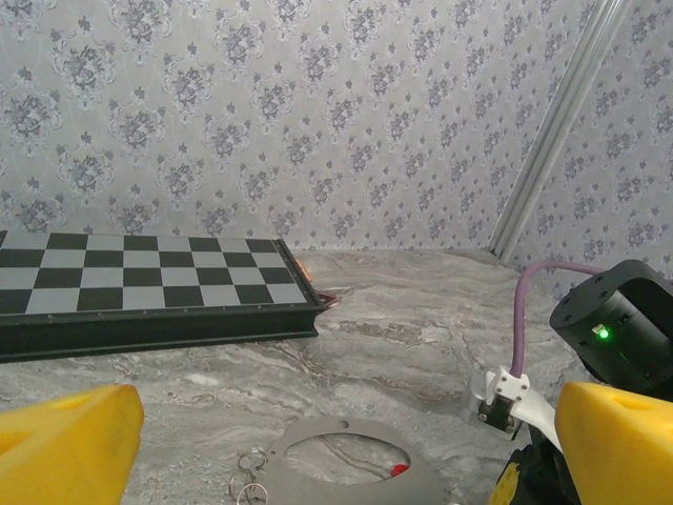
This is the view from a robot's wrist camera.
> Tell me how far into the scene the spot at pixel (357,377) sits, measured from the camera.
About 0.467 meters
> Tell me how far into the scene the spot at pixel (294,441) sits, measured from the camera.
About 0.372 meters
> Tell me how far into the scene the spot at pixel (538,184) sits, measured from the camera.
About 0.905 meters
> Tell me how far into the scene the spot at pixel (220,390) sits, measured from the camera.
About 0.403 meters
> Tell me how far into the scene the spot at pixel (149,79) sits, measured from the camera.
About 0.517 meters
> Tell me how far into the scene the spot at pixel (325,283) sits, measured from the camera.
About 0.631 meters
